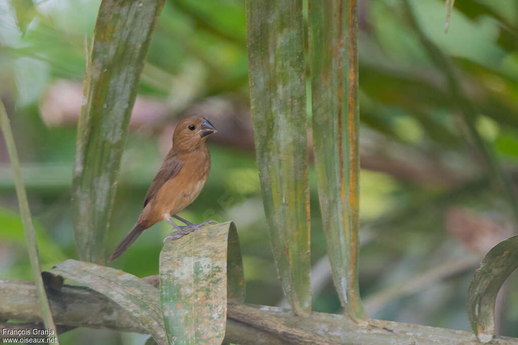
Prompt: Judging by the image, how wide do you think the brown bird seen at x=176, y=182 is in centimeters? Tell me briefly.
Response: Somewhere near 4.5cm.

